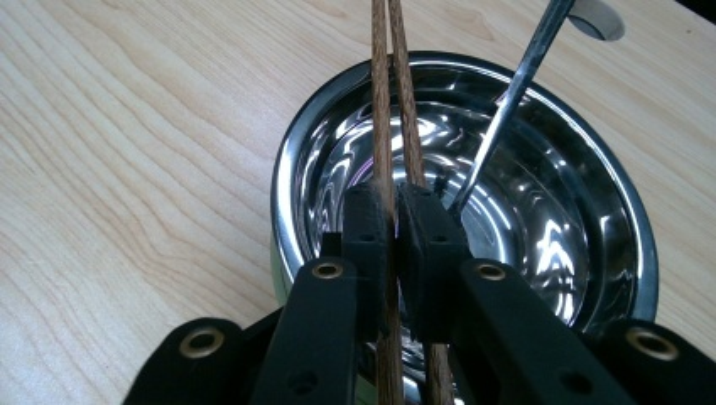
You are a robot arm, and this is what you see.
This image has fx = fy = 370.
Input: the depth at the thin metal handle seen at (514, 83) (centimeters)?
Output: About 15 centimeters.
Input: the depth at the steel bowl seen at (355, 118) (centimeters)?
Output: About 14 centimeters.
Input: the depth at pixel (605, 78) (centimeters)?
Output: About 25 centimeters.
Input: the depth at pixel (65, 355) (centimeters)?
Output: About 13 centimeters.
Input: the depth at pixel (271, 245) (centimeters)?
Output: About 16 centimeters.
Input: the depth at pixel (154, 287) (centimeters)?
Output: About 14 centimeters.
